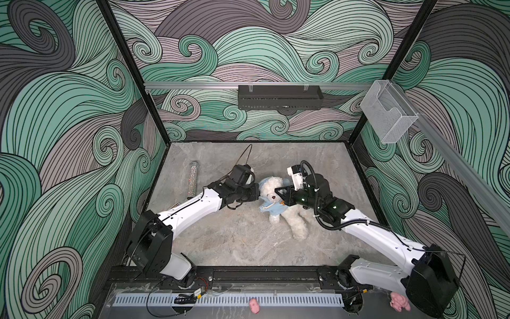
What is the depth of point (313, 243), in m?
0.840
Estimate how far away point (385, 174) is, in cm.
97.5
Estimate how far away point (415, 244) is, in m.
0.438
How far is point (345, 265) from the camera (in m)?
0.654
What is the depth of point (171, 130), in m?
1.211
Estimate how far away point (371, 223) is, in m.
0.507
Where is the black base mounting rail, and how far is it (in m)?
(239, 277), 0.761 m
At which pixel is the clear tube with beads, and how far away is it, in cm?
(193, 166), 105.5 cm
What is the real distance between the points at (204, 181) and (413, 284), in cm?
87.9
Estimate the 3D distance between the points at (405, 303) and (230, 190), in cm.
72.5
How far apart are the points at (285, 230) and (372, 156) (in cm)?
64.9
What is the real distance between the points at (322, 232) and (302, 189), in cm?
31.1
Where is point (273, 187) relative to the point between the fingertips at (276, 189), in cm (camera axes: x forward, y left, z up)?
-1.3, 1.3, 0.7
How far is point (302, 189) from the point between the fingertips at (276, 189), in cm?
12.2
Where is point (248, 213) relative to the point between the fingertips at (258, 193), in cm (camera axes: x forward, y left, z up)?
8.6, 4.6, -11.3
